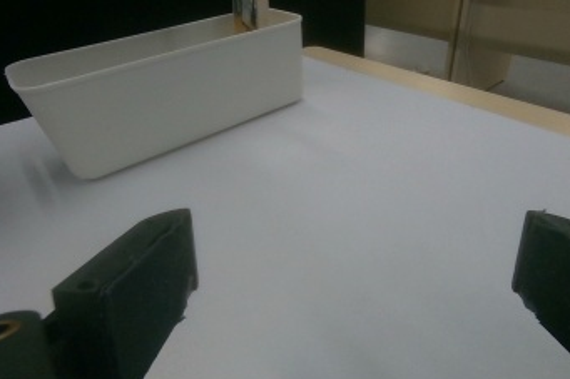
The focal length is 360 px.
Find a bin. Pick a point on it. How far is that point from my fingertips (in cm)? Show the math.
Where the fingertips would meet: pixel (348, 228), depth ≈ 11.2 cm
Bin: pixel (157, 92), depth ≈ 33.2 cm
Ahead = object depth − fingertip depth = 33.2 − 11.2 = 22.0 cm
Right of the fingertips ≈ -15.7 cm
Down from the fingertips ≈ -10.9 cm
Distance = √(ahead² + right² + down²) = √(22.0² + (-15.7)² + (-10.9)²) = 29.1 cm
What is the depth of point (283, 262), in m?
0.248
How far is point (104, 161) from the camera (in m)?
0.332
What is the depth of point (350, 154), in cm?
35.0
